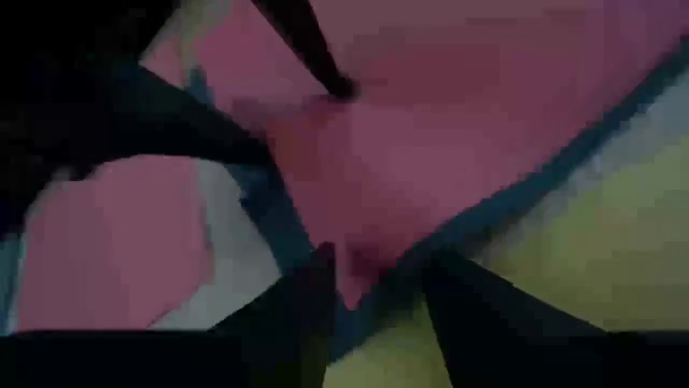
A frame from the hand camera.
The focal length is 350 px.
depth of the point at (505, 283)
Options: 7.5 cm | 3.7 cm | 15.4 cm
7.5 cm
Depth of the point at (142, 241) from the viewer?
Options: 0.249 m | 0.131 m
0.249 m
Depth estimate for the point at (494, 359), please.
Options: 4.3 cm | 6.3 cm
6.3 cm
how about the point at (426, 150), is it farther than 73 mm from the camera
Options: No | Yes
Yes
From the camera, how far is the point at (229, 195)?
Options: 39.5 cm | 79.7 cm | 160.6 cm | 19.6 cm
19.6 cm
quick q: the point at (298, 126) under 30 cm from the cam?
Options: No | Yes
Yes
